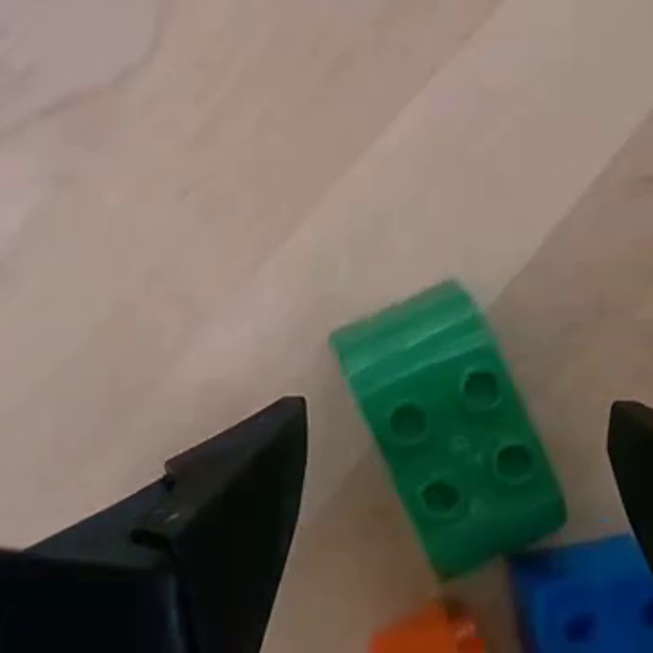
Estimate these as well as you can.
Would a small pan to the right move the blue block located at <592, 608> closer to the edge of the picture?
no

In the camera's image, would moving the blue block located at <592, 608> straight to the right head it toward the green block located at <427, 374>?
no

